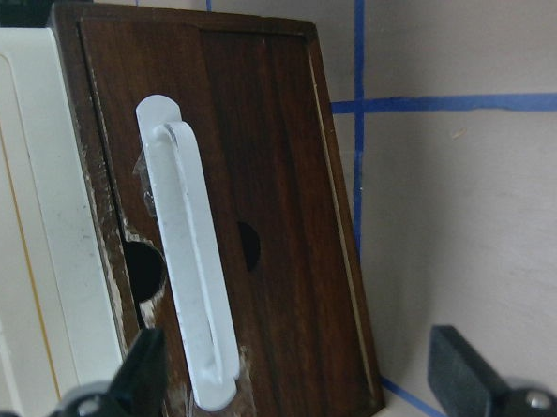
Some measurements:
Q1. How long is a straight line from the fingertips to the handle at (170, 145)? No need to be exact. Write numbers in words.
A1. sixteen centimetres

